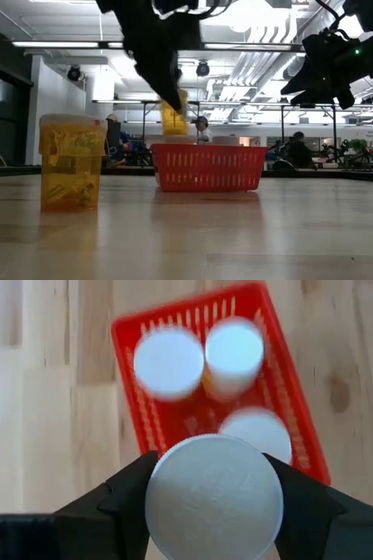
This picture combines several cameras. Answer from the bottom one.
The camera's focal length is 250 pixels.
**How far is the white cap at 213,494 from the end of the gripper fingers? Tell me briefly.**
I'd put it at 3.3 cm.

